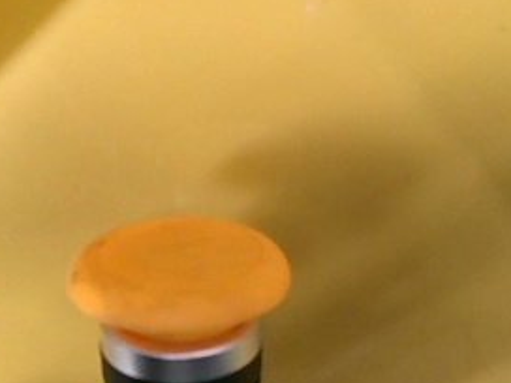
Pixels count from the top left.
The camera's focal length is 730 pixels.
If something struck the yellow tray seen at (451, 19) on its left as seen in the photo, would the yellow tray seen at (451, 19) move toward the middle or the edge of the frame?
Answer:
The edge
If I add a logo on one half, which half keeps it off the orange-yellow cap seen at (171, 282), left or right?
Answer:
Right
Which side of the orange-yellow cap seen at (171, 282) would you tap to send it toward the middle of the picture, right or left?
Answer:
Left
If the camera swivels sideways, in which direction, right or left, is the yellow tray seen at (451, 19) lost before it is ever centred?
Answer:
Left
